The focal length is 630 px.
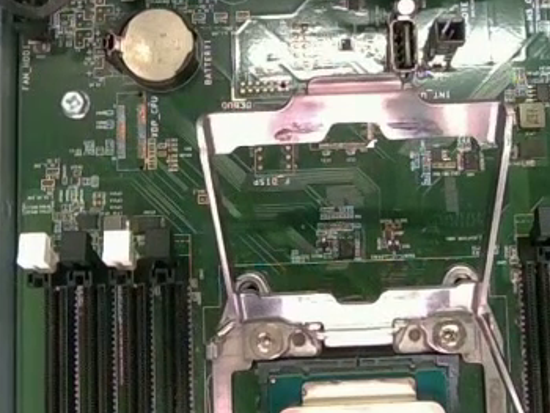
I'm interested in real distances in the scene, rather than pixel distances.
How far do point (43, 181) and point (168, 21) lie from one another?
0.06 metres

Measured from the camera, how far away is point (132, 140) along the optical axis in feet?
0.57

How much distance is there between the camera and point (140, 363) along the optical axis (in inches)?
6.49

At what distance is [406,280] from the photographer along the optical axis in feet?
0.53

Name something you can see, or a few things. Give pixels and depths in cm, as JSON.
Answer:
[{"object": "load plate", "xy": [362, 120], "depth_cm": 16.5}]

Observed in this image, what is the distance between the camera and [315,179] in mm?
167

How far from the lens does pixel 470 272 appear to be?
0.16 meters

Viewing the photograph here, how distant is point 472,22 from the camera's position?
0.17 meters

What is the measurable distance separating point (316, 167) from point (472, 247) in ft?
0.15

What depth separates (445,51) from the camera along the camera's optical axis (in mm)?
163

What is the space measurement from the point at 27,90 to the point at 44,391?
0.266ft

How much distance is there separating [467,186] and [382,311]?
4.1 cm

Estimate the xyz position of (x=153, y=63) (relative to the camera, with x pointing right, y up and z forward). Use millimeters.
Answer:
(-32, 38, 168)

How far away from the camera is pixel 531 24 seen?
16.5cm

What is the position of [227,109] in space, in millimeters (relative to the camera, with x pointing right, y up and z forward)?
(-13, 27, 171)
